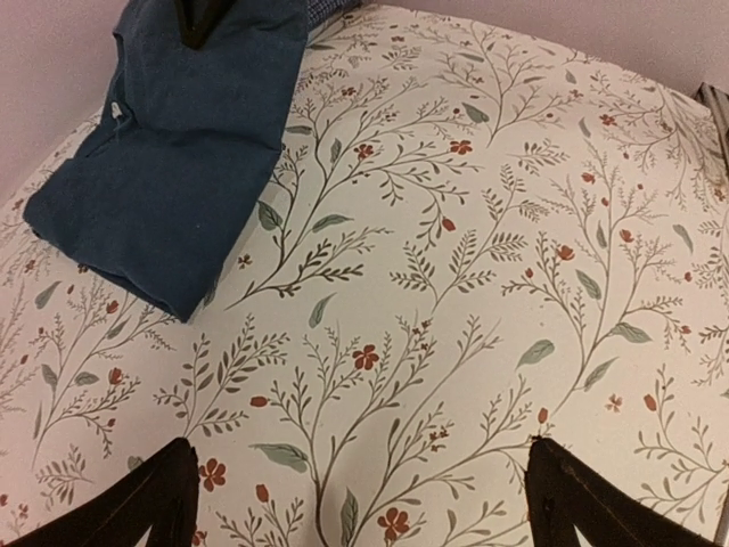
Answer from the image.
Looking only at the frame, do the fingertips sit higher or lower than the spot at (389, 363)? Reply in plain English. The fingertips are lower in the frame.
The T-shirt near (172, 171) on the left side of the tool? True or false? True
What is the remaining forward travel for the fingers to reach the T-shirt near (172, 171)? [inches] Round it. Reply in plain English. The along-axis distance from the fingertips to the T-shirt near (172, 171) works out to 8 in.
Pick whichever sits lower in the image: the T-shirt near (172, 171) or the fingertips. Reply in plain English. The fingertips are lower in the image.
